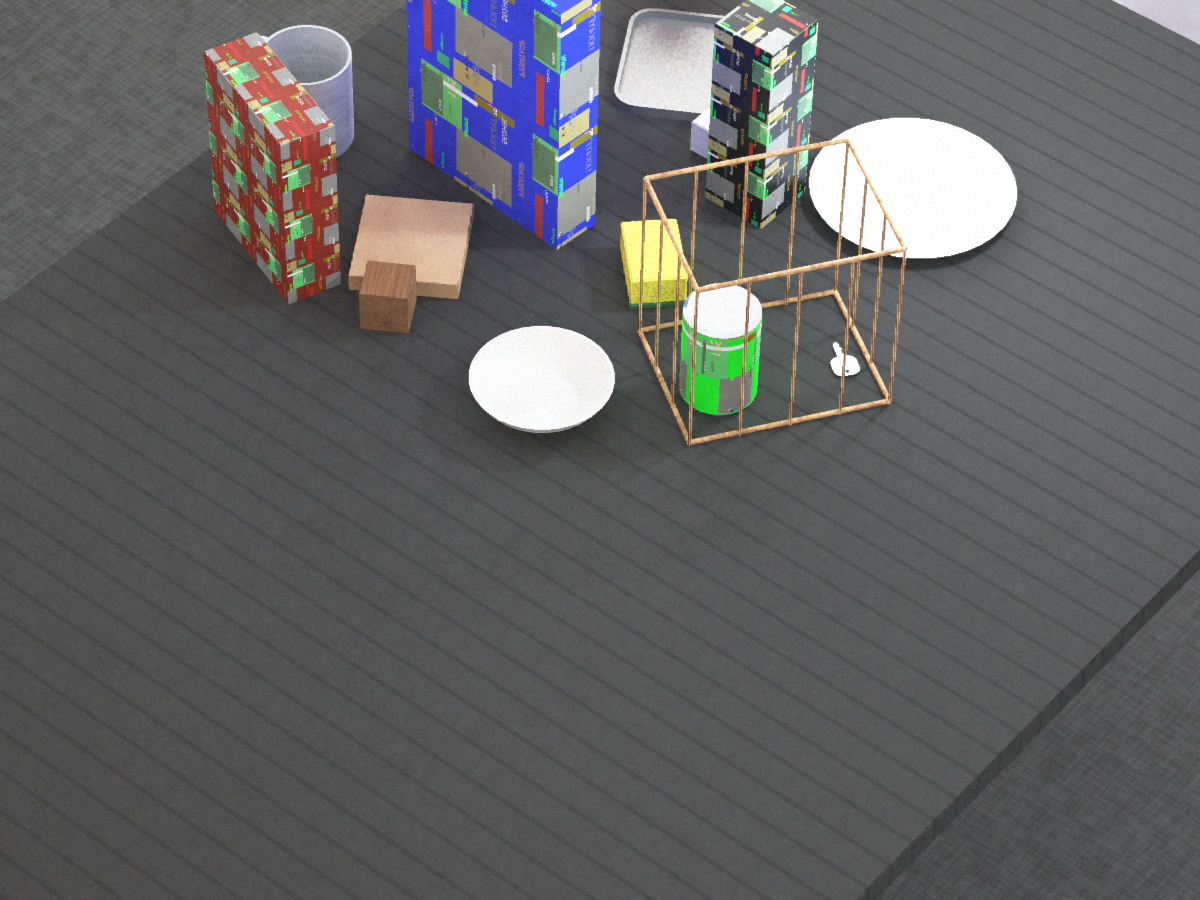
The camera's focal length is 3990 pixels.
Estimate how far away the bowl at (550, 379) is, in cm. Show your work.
Actual span ≈ 13.7 cm
Endpoints: (469, 379), (614, 379)
Apparent span = 614 - 469 = 145 px
Depth = focal length * actual span / apparent span = 3990 * 13.7 / 145 = 377.0 cm
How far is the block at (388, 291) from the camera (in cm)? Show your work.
Actual span ≈ 6.5 cm
Endpoints: (384, 330), (391, 263)
Apparent span = sqrt((391 - 384)^2 + (330 - 263)^2) = 67 px
Depth = focal length * actual span / apparent span = 3990 * 6.5 / 67 = 387.1 cm
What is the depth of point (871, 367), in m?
3.819
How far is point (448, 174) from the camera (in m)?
4.002
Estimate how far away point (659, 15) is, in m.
4.172
